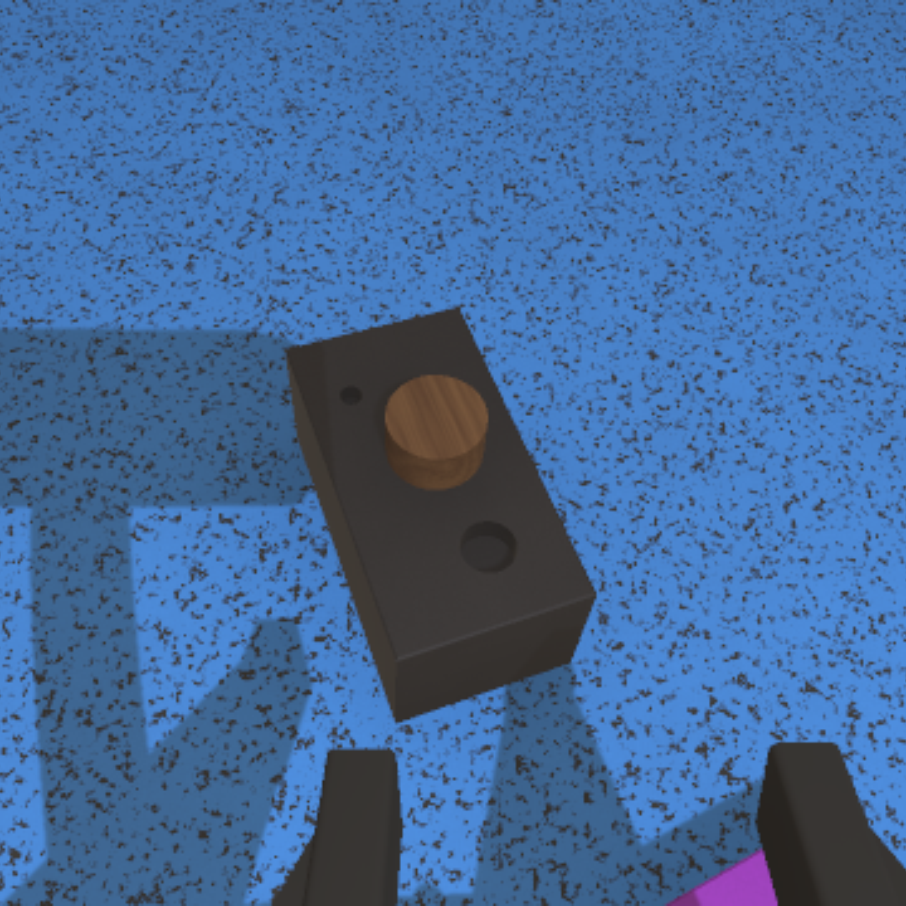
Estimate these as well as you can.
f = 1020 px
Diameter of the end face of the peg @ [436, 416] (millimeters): 20
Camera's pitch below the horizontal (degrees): 57
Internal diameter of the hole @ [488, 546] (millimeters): 11
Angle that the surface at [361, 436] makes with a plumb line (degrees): 90
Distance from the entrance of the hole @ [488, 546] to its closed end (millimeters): 6
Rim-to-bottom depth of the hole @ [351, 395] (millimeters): 4
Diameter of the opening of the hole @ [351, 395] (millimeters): 5
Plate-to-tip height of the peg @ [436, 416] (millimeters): 11
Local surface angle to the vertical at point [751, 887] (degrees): 90
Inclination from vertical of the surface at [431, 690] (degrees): 0
